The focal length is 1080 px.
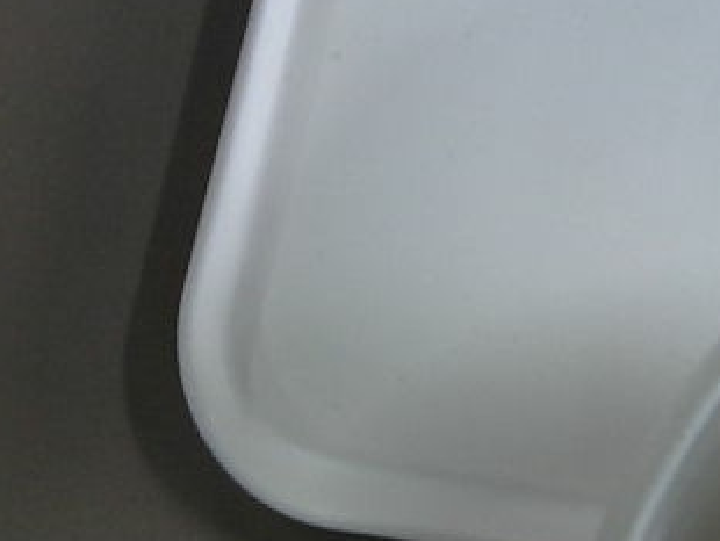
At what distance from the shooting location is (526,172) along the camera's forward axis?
212 mm

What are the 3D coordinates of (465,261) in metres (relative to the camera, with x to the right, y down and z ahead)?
(0.021, -0.002, 0.209)

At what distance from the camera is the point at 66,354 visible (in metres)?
0.190

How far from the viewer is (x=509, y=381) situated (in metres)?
0.212

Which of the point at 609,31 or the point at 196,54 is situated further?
the point at 609,31

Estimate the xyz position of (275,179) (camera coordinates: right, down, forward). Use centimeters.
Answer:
(-1.5, -1.6, 19.8)

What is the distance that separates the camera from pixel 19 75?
7.36 inches

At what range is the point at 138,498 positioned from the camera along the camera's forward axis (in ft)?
0.636

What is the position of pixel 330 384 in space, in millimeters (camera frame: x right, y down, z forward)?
(-5, 21, 202)

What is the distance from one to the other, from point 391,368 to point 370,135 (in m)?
0.044

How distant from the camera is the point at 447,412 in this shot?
0.683 feet

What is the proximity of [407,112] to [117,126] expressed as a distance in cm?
5.3

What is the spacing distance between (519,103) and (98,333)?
0.090 m

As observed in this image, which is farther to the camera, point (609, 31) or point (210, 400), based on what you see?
point (609, 31)

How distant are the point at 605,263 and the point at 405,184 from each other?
0.150 ft

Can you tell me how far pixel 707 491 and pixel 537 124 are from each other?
3.18 inches

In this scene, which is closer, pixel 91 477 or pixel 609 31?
pixel 91 477

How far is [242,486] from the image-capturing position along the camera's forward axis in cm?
19.9

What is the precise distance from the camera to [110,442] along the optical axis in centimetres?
19.2

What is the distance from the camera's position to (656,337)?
22.1cm

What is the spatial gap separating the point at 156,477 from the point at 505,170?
8.7cm
